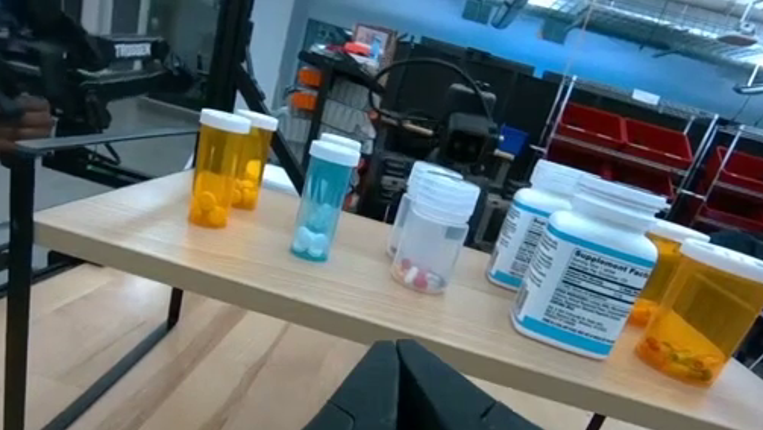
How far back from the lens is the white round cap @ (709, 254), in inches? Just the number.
9.2
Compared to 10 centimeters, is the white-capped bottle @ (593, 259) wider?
no
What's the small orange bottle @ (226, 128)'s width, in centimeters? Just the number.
2.2
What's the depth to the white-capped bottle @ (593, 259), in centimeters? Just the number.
22.9
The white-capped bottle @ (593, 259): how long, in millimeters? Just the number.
82
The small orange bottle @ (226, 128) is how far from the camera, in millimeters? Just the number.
255
